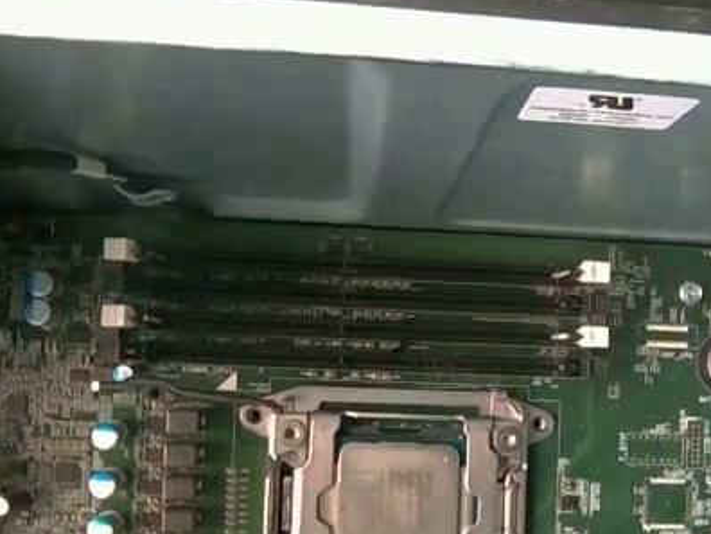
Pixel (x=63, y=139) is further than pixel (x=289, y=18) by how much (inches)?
3.4 inches.
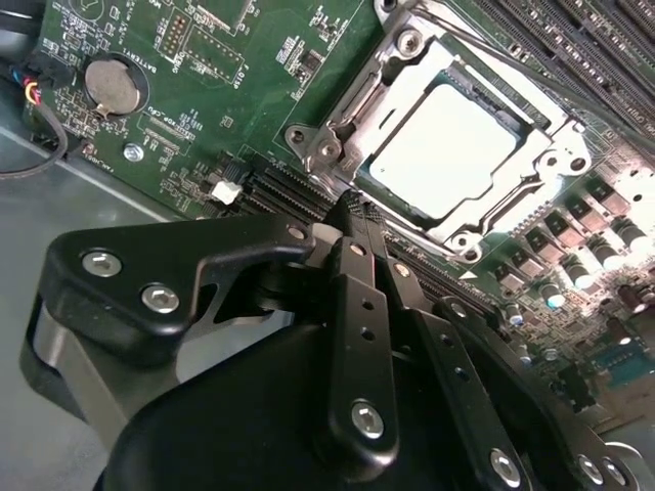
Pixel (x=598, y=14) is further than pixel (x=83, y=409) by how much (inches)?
2.3 inches.
